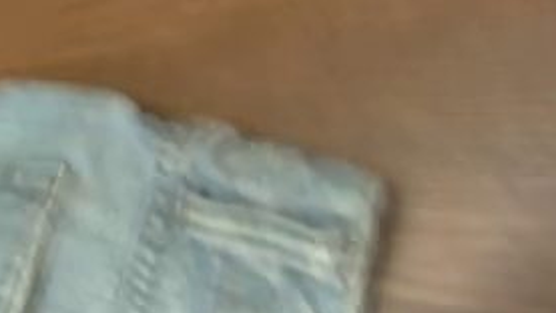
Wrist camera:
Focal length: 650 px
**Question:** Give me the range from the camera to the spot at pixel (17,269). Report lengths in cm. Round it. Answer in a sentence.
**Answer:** Seen from the camera, the spot at pixel (17,269) lies at a depth of 22 cm.

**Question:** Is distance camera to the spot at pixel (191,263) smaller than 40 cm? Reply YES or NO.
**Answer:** YES.

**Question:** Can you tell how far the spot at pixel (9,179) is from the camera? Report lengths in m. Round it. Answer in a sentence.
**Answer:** Looking through the camera, the spot at pixel (9,179) is about 0.23 m away.

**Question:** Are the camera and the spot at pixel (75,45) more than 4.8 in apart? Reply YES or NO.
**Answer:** YES.

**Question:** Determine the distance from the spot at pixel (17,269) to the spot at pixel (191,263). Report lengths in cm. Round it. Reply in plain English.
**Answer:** Straight-line distance, the spot at pixel (17,269) to the spot at pixel (191,263): 7 cm.

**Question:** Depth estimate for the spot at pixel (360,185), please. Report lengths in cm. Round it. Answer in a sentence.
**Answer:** Seen from the camera, the spot at pixel (360,185) lies at a depth of 19 cm.

